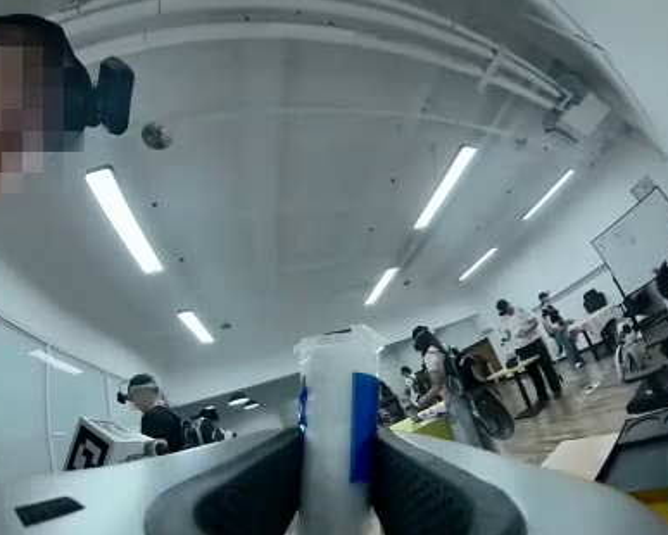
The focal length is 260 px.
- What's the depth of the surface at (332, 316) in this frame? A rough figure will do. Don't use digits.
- five hundred ninety-four centimetres
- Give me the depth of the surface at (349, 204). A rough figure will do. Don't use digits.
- three hundred eighty-five centimetres
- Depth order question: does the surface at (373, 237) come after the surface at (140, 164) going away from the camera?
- yes
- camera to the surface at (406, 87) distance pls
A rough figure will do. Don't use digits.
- two hundred fifty-five centimetres
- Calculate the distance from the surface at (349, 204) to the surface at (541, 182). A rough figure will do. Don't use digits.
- three hundred ninety-three centimetres
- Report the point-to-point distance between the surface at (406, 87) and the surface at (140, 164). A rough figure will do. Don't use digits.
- two hundred eighty-eight centimetres
